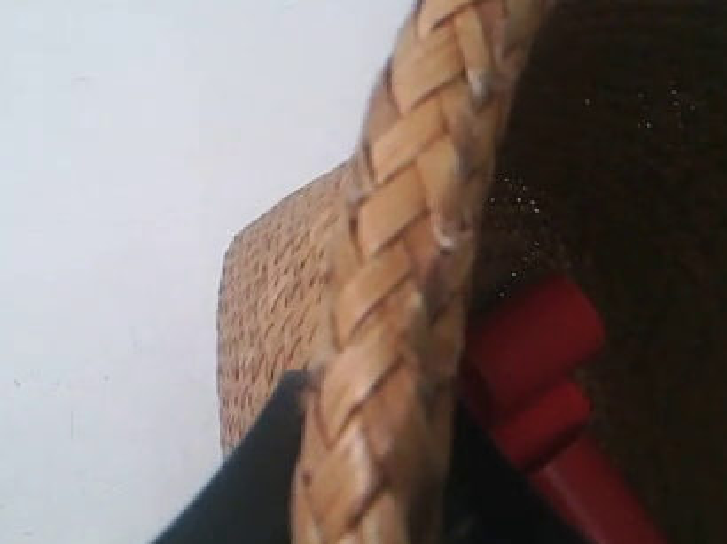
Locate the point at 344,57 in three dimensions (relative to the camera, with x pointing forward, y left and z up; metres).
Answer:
(0.637, 0.014, 0.159)

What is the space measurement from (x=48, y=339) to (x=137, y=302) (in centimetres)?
4.8

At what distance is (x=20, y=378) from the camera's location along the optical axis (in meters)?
0.412

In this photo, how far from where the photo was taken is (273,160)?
0.548m

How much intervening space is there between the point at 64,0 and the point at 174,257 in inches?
9.31

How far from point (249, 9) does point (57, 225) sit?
0.842 ft

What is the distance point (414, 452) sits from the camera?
0.076 m

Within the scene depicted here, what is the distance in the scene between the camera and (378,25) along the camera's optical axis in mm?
676

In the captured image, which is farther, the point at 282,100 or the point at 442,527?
the point at 282,100

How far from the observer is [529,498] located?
8.6 cm

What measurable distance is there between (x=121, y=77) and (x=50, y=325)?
0.197 m

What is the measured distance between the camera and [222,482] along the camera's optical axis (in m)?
0.089

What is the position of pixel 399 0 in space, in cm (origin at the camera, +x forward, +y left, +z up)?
(70.7, -3.0, 22.4)

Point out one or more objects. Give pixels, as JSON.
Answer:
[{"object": "tall golden-brown woven straw basket", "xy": [408, 170]}]

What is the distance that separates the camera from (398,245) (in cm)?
7.8

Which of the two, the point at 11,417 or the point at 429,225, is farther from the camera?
the point at 11,417

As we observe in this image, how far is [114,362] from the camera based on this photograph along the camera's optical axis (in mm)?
430

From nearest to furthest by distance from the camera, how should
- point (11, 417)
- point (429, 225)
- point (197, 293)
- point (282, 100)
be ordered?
point (429, 225) → point (11, 417) → point (197, 293) → point (282, 100)
